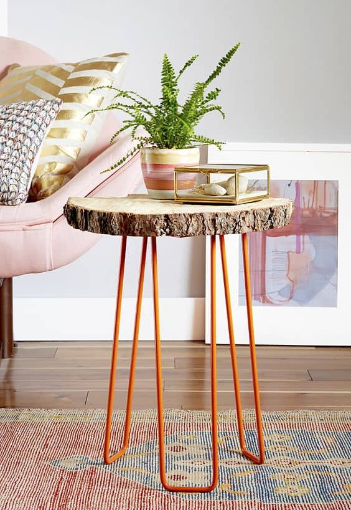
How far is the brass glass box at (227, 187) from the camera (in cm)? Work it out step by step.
Edges: (174, 184), (269, 184)
Actual span ≈ 16.5 cm
Span in the image = 269 - 174 = 95 px
Focal length ≈ 1160 px
Distance from the camera = focal length · actual span / span in the image = 1160 · 16.5 / 95 = 201.5 cm
